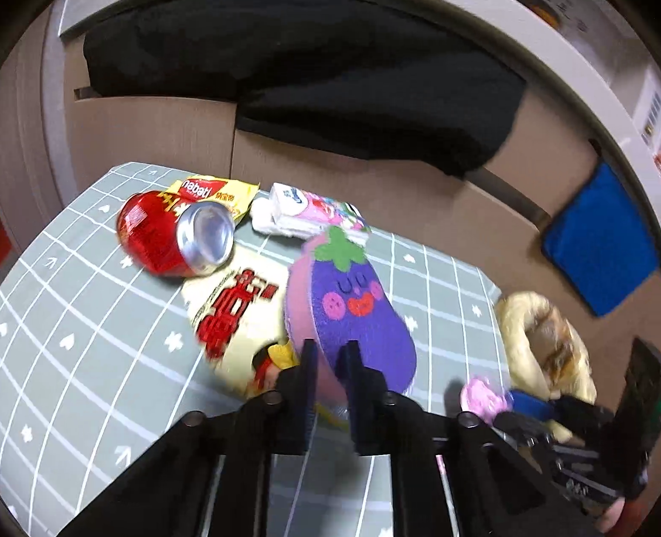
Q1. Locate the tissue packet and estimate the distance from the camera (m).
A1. (303, 215), 0.24 metres

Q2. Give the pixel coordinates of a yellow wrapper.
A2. (214, 193)

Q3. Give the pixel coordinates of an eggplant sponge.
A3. (354, 306)

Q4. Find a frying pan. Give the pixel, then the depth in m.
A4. I can't answer that: there isn't a frying pan in the photo.

